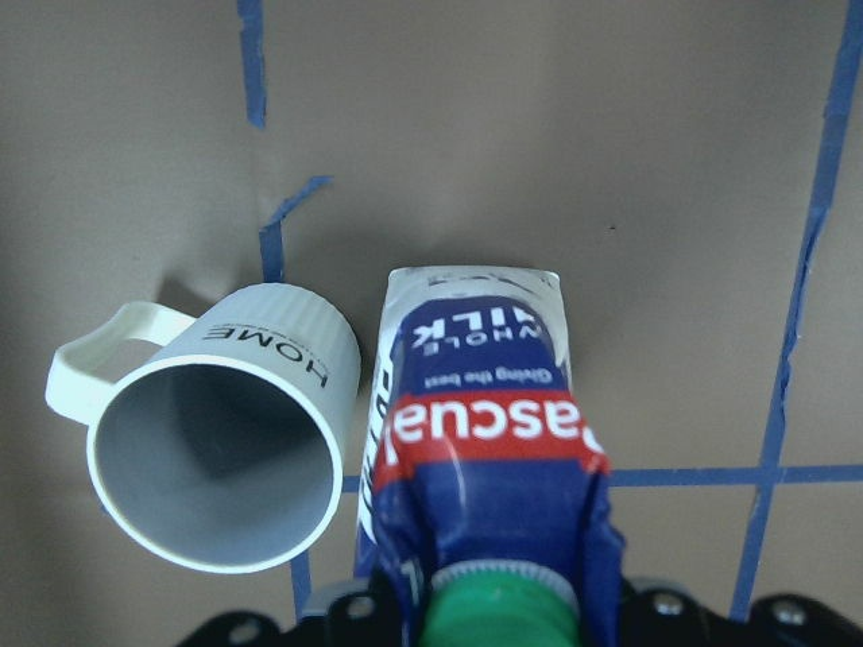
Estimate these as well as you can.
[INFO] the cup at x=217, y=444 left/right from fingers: Left 11 cm.
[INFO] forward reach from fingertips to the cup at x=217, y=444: 11 cm.
